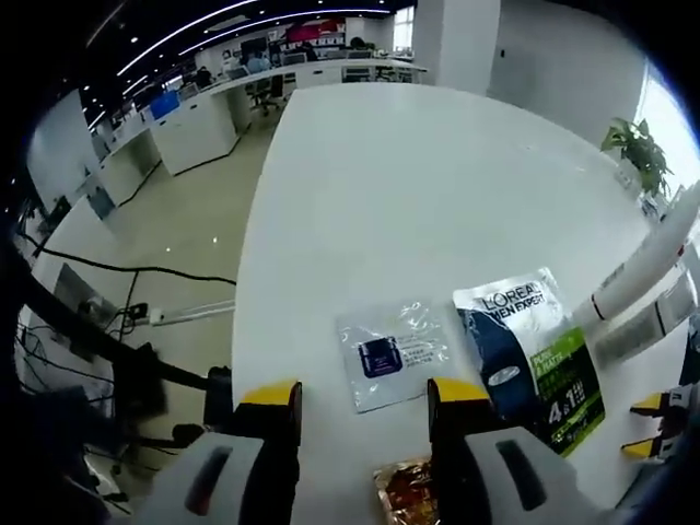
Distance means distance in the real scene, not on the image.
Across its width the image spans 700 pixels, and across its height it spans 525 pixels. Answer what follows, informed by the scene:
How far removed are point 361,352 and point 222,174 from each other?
6.977 feet

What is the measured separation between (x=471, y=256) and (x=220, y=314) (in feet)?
3.53

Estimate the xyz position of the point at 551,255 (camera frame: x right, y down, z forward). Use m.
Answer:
(0.196, -0.021, 0.176)

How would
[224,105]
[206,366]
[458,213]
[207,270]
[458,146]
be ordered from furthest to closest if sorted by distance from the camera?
[224,105] > [207,270] > [206,366] > [458,146] > [458,213]

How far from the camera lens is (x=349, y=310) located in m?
0.15

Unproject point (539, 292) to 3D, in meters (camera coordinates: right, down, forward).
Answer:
(0.151, 0.014, 0.151)

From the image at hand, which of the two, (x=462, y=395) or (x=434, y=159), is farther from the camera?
(x=434, y=159)

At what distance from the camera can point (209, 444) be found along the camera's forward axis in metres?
0.05

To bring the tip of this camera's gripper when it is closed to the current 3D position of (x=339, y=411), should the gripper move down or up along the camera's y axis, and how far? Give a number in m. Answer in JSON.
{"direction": "down", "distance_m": 0.027}

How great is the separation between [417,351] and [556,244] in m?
0.20

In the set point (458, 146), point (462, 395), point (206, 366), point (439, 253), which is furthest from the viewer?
point (206, 366)

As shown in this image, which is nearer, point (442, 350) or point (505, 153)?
point (442, 350)

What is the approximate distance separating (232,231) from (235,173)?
0.77 m

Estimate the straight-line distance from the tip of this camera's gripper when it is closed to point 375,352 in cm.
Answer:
1.6

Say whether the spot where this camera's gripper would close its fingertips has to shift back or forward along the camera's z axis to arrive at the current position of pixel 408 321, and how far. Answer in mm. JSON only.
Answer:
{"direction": "forward", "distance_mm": 20}

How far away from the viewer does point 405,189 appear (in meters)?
0.22

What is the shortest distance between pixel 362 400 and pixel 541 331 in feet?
0.46

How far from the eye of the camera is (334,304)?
15.2 cm

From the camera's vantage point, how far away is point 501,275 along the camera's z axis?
16.3 centimetres

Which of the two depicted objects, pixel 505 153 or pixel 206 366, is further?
pixel 206 366

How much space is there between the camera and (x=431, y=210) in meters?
0.20

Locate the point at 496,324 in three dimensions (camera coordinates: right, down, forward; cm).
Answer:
(9.2, 3.3, 13.5)

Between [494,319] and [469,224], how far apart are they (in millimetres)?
96

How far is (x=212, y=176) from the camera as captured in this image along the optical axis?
63.49 inches

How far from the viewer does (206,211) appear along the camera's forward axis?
134.4 centimetres

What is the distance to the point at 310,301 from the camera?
15.3cm

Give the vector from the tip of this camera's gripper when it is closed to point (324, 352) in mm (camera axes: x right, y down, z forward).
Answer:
(-20, -4, 10)
